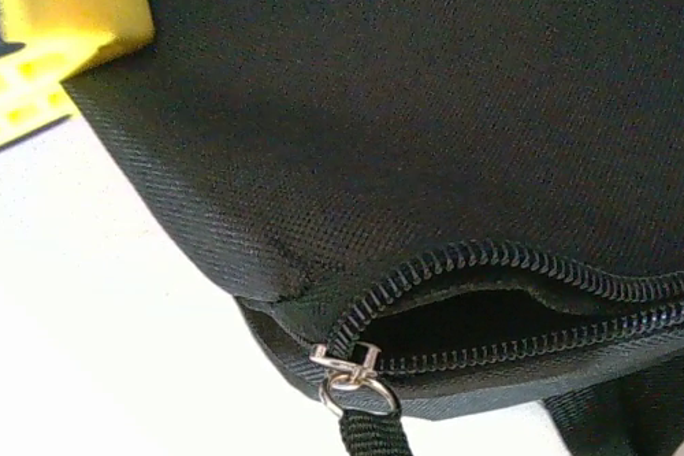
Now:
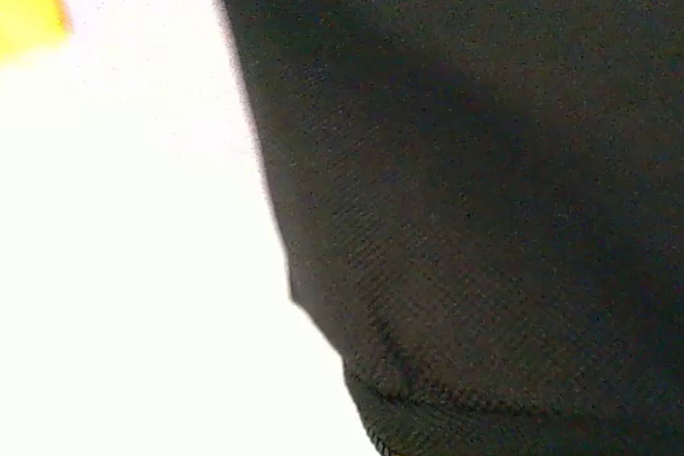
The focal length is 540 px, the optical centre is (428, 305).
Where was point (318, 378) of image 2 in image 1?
[166, 380]
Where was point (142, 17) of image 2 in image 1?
[41, 158]
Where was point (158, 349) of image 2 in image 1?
[55, 392]
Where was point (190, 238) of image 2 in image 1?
[77, 304]
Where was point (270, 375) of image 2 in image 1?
[134, 388]
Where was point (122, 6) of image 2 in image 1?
[27, 153]
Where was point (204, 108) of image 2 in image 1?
[84, 212]
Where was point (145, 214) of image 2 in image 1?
[45, 294]
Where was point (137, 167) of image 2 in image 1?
[38, 262]
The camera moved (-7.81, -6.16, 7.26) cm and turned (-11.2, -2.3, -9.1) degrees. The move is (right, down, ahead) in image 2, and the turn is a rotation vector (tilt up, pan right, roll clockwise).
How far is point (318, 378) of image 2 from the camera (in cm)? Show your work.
In image 1: (166, 380)
Lens distortion: small
With the camera's turn undone = (166, 380) rotated by (11.2, 2.3, 9.1) degrees = (192, 234)
Disparity in y = 234 − 378 = -144 px
Pixels from centre = 234 − 305 = -71 px
Depth = (focal length × move down − pixels from centre × move ahead) ÷ disparity = (540 × (-6.16) − (-71) × 7.26) ÷ (-144) = (-3326.4 − (-515.46)) ÷ (-144) = -2810.94 ÷ (-144) = 19.5 cm
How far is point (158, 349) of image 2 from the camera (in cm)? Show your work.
In image 1: (55, 392)
Lens distortion: small
With the camera's turn undone = (55, 392) rotated by (11.2, 2.3, 9.1) degrees = (86, 229)
Disparity in y = 229 − 349 = -120 px
Pixels from centre = 229 − 305 = -76 px
Depth = (focal length × move down − pixels from centre × move ahead) ÷ disparity = (540 × (-6.16) − (-76) × 7.26) ÷ (-120) = (-3326.4 − (-551.76)) ÷ (-120) = -2774.64 ÷ (-120) = 23.1 cm
